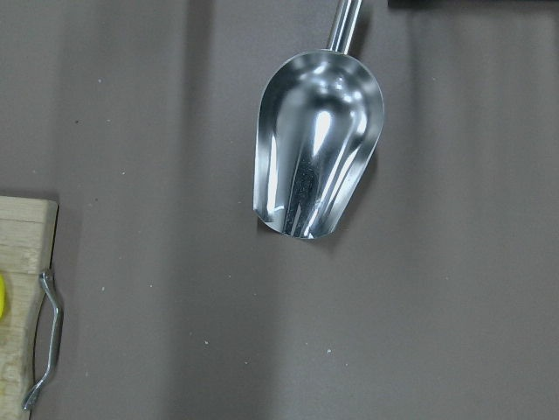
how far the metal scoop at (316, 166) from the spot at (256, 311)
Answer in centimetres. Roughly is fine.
13
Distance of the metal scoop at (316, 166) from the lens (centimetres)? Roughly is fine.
32
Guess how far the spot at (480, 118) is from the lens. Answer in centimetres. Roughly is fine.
34
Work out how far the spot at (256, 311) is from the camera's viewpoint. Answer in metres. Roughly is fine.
0.34
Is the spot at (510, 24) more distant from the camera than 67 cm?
Nope.
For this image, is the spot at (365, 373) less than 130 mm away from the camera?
Nope.
